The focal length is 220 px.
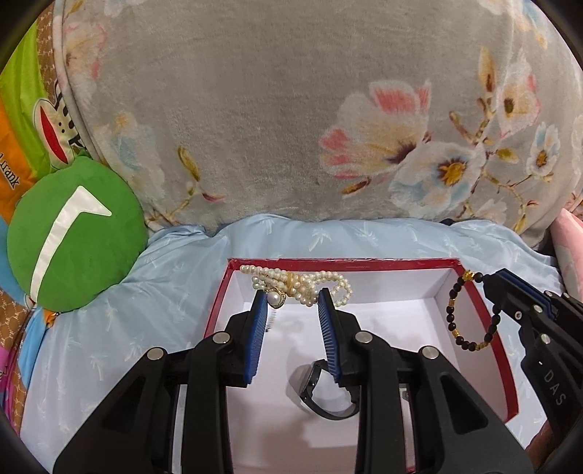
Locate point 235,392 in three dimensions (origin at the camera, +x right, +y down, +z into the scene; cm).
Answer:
(-6.6, 18.5, 21.5)

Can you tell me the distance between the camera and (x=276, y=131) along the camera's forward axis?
303 mm

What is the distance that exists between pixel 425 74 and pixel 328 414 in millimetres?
444

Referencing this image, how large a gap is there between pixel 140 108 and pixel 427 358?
0.424 meters

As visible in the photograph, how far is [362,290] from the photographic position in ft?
0.974

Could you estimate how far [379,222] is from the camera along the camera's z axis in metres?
0.400

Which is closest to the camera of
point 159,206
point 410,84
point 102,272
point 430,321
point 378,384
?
point 378,384

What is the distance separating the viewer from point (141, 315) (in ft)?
0.935

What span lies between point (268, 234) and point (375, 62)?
1.054ft

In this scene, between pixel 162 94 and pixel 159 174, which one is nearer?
pixel 162 94

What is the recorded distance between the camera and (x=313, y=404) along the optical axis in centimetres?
18.5

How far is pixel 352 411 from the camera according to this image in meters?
0.189

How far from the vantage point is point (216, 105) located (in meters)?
0.268

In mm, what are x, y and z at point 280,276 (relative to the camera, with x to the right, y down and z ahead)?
(-7, 24, 135)

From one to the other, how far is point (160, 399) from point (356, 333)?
0.075 metres

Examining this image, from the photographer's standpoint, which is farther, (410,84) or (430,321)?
(430,321)

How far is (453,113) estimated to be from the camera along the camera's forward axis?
0.817ft

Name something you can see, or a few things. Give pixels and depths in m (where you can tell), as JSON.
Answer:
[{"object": "pink pillow", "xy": [568, 233]}, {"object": "grey floral blanket", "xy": [292, 128], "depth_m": 0.298}, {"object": "black watch", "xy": [328, 394], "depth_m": 0.213}, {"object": "green round cushion", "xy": [73, 233]}, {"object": "pearl bracelet", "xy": [302, 284]}]
